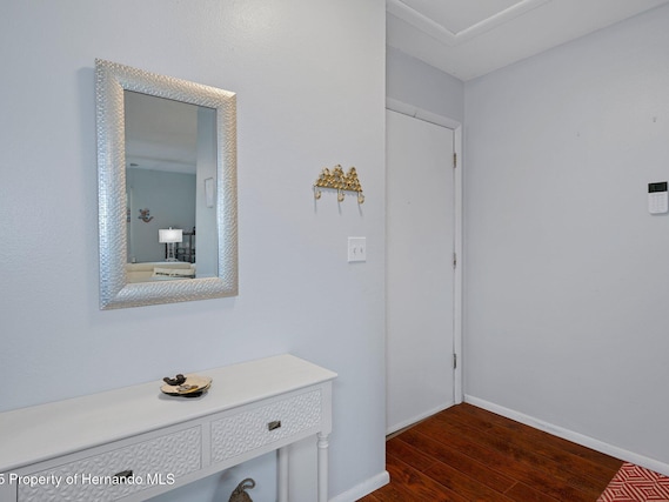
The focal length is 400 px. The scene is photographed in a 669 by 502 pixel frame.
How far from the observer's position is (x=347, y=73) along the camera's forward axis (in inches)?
71.3

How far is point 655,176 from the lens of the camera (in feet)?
6.82

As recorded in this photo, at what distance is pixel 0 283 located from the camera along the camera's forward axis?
107cm

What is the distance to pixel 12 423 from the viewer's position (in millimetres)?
1015

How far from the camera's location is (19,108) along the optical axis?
108cm

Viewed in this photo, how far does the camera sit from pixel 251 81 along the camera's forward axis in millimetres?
1505

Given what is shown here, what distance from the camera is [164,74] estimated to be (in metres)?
1.31

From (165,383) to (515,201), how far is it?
240cm

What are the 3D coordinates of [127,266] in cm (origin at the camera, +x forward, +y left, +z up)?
(124, 64, -5)

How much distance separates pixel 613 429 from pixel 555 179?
1506 mm

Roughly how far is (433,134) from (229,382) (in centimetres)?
222

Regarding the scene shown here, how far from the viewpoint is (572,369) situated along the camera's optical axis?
7.95 ft

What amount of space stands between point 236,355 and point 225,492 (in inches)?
19.4

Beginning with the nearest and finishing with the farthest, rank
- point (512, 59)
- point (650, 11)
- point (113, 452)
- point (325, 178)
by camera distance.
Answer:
1. point (113, 452)
2. point (325, 178)
3. point (650, 11)
4. point (512, 59)

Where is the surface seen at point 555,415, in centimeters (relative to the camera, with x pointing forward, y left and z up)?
(251, -140, -104)

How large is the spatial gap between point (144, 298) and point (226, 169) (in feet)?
1.70

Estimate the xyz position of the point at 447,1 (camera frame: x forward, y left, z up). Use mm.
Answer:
(2050, -585, 1291)

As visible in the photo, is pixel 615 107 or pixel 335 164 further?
pixel 615 107

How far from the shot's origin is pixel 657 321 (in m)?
2.09

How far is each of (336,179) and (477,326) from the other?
1.79m

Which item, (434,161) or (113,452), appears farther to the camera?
(434,161)

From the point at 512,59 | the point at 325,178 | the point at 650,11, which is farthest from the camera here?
the point at 512,59
